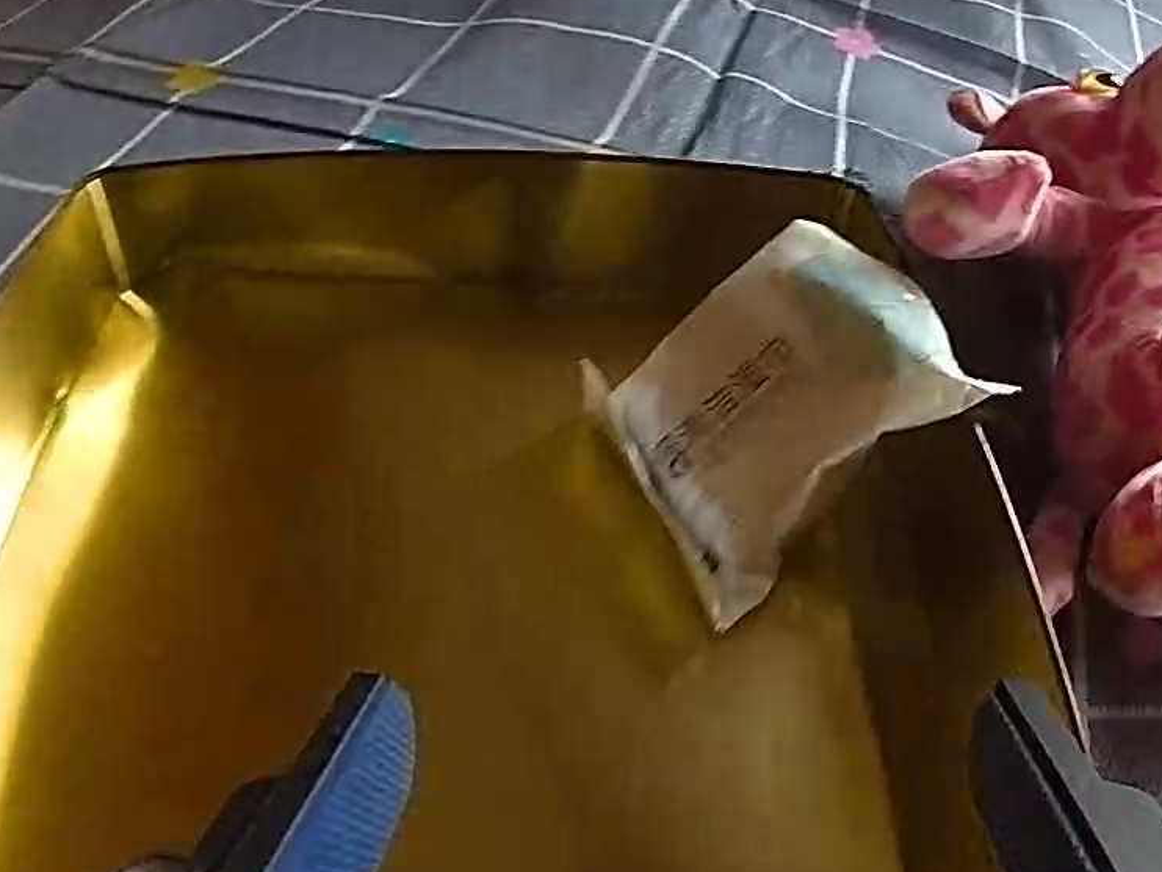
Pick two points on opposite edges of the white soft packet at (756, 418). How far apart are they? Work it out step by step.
True size ~ 9.6 cm
Endpoints: (653, 505), (914, 287)
Size in pixels = sqrt((914 - 653)**2 + (505 - 287)**2) = 340 px
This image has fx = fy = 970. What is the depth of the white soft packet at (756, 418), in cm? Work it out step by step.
Distance = focal length * true size / size in pixels = 970 * 9.6 / 340 = 27.4 cm
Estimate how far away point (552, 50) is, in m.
0.457
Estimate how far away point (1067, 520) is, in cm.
28.1
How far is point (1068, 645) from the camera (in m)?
0.273
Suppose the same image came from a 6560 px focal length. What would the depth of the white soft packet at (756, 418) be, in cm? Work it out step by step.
Distance = focal length * true size / size in pixels = 6560 * 9.6 / 340 = 185.2 cm
